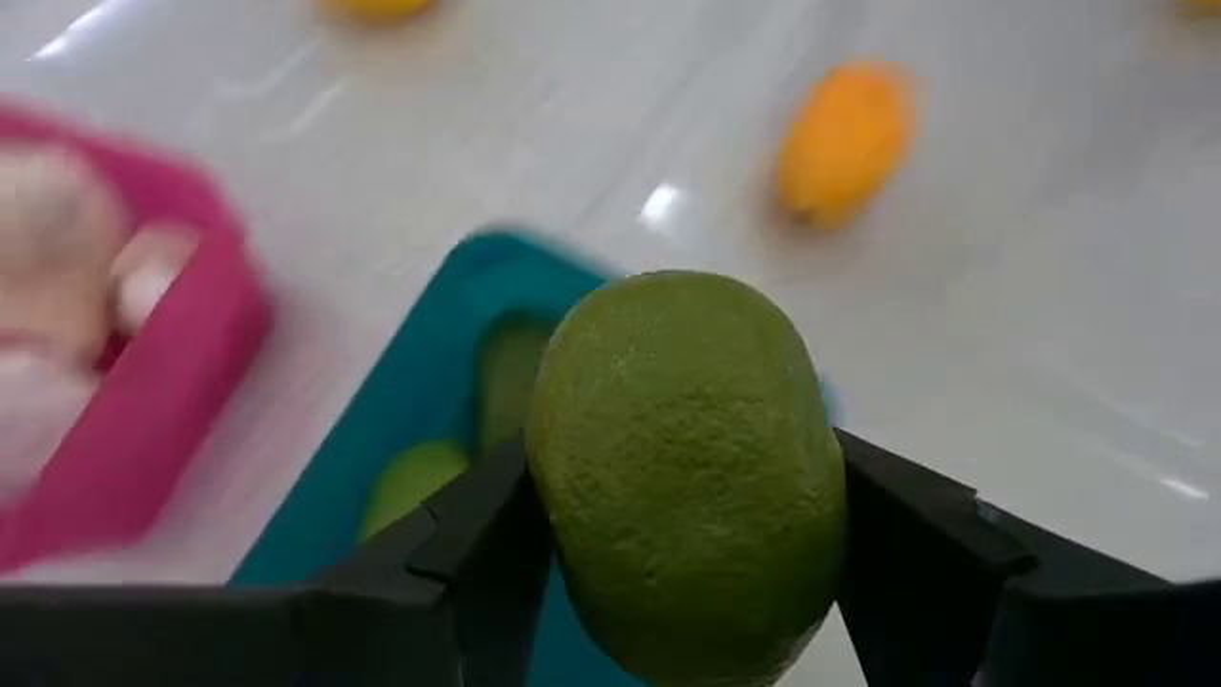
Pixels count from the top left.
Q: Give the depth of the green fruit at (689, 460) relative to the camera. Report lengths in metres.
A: 0.073 m
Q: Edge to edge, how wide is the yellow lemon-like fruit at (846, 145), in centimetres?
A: 4.4 cm
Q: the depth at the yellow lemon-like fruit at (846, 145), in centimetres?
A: 24.6 cm
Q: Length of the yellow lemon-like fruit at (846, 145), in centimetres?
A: 7.8 cm
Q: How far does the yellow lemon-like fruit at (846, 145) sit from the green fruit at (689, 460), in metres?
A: 0.214 m
